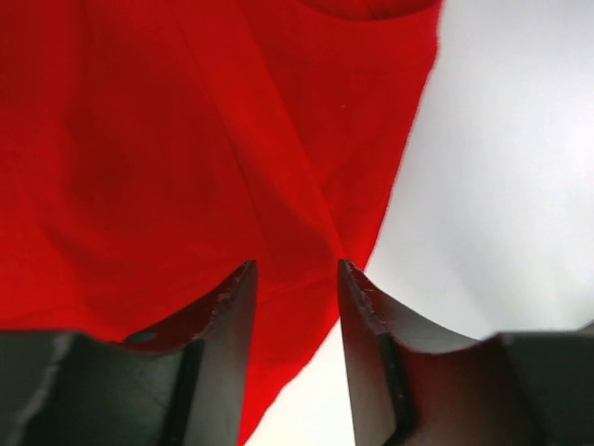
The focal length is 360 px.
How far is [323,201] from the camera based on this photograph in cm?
17.3

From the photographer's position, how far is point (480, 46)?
6.53 inches

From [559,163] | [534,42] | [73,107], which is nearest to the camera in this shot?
[73,107]

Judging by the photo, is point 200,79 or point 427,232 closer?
point 200,79

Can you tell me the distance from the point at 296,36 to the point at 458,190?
113 millimetres

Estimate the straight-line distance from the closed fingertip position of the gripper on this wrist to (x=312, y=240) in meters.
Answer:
0.03

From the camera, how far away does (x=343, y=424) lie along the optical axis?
24.2 cm

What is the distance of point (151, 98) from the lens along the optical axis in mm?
149

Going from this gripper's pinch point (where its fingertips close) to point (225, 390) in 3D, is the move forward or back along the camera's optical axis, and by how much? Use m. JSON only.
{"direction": "back", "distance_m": 0.063}

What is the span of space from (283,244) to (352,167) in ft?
0.16

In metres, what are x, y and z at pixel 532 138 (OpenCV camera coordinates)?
(0.123, -0.043, 0.186)

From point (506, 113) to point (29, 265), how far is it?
0.796 feet

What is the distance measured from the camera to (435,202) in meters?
0.19

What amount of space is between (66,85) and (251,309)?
0.376ft

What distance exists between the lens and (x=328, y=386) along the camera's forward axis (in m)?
0.23

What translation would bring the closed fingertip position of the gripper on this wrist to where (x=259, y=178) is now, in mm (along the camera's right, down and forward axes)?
(-16, -37, 16)

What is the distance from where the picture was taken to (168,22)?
141mm

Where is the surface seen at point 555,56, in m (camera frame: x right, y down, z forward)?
(0.125, -0.080, 0.172)

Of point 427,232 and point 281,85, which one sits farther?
point 427,232

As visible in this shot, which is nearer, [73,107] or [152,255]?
[73,107]

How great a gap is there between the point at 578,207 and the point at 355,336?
185 millimetres

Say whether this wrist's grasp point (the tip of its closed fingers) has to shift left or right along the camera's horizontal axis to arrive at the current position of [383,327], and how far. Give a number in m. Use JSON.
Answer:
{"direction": "right", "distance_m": 0.021}

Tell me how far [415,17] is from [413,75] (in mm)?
23

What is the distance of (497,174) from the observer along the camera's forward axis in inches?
7.51

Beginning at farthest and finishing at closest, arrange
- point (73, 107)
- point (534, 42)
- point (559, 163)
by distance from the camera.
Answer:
point (559, 163)
point (534, 42)
point (73, 107)

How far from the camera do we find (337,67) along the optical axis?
155 mm

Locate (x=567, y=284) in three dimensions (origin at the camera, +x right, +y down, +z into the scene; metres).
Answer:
(0.172, 0.041, 0.226)
